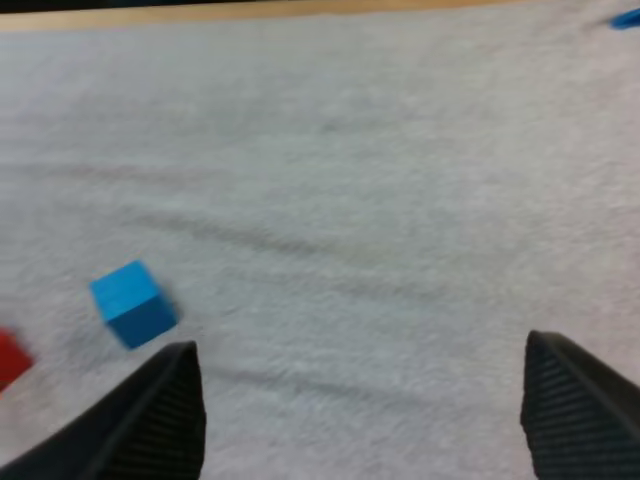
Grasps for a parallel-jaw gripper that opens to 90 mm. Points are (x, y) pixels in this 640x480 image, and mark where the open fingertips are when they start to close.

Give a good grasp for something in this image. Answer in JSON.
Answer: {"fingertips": [[98, 334], [178, 289]]}

